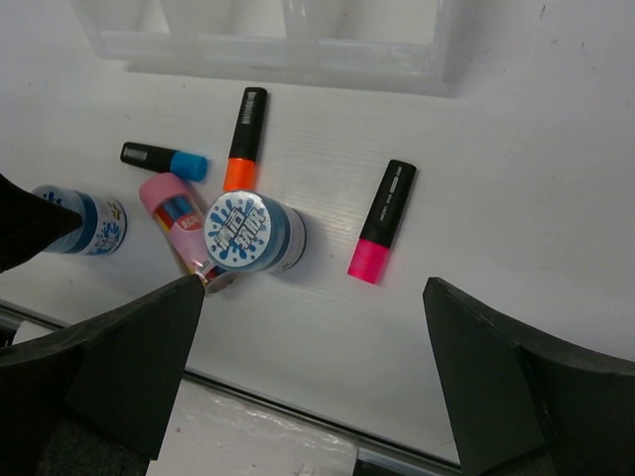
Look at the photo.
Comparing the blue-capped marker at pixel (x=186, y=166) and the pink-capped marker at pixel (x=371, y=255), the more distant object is the blue-capped marker.
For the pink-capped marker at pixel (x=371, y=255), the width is 3 cm.
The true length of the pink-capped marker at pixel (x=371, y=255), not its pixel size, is 10 cm.
